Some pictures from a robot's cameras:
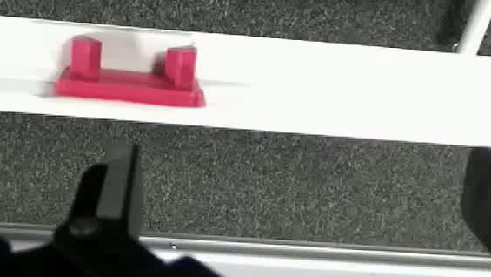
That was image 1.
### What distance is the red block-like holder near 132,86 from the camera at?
560 millimetres

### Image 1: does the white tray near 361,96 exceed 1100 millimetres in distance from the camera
no

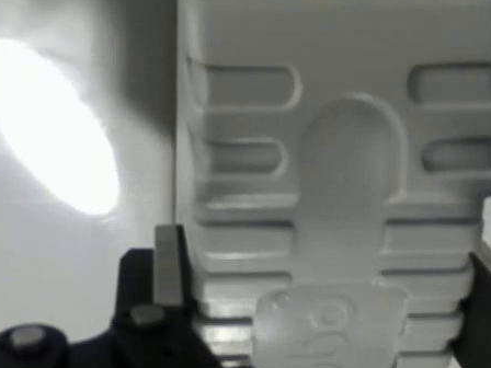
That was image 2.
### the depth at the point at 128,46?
174 millimetres

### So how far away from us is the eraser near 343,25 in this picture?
130 millimetres

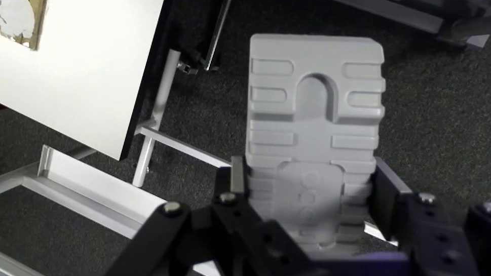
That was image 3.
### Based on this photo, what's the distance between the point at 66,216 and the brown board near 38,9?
1310 millimetres

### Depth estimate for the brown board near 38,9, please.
544 millimetres

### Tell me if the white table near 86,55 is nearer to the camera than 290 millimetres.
no

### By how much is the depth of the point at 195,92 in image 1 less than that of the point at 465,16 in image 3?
347 millimetres

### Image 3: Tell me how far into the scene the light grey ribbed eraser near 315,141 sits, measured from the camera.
147 millimetres

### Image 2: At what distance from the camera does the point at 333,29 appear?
129 millimetres

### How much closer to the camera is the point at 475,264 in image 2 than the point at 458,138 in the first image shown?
561 millimetres

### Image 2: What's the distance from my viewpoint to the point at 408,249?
146 millimetres

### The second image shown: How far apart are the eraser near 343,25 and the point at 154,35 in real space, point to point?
58 millimetres

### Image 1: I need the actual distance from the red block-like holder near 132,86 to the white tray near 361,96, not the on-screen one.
252 millimetres

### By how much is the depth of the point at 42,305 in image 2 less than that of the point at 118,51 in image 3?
312 millimetres

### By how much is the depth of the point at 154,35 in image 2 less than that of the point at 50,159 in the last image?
520 millimetres

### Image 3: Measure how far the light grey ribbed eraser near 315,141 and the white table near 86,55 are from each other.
509 millimetres

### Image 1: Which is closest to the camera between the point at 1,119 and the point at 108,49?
the point at 108,49

